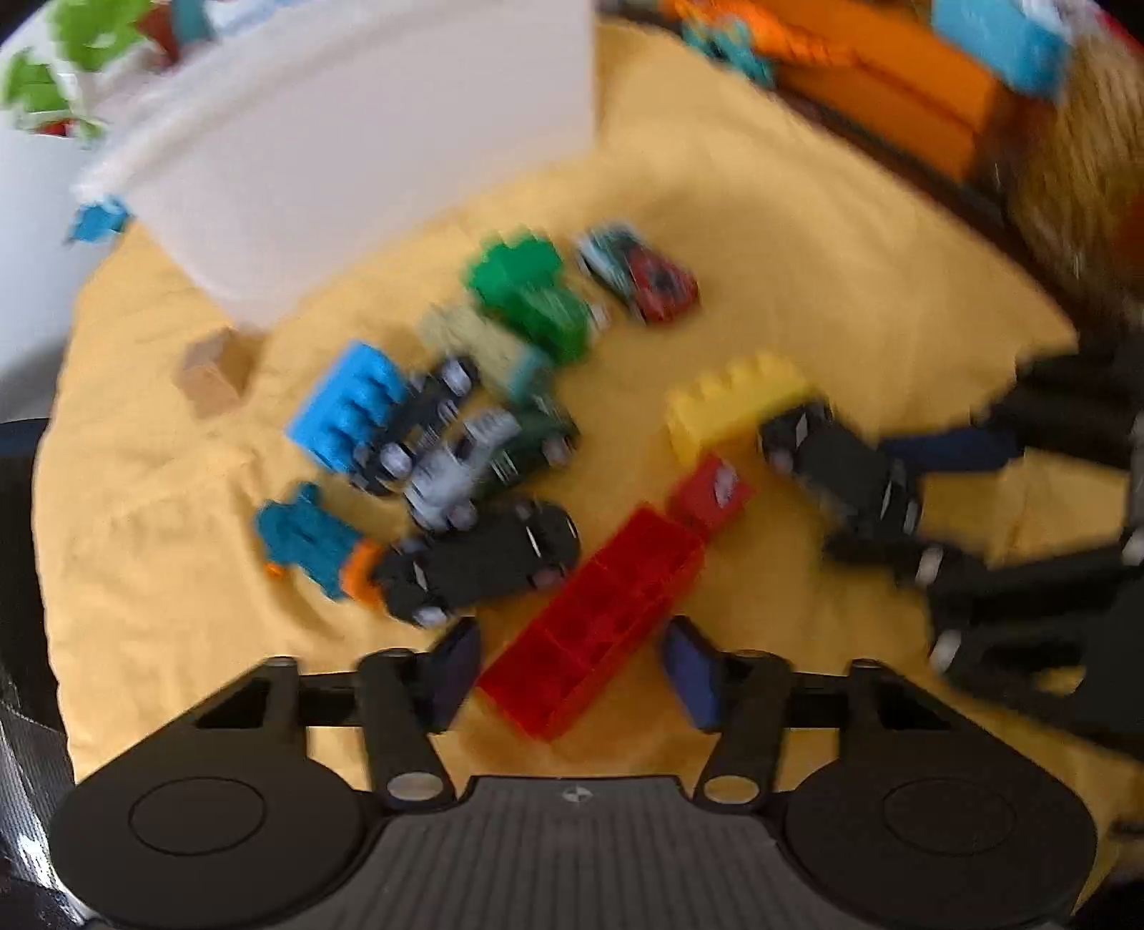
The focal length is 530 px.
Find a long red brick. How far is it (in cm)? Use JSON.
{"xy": [600, 614], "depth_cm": 14.5}
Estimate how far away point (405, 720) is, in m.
0.076
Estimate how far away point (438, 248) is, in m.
0.239
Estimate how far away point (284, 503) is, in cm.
18.0
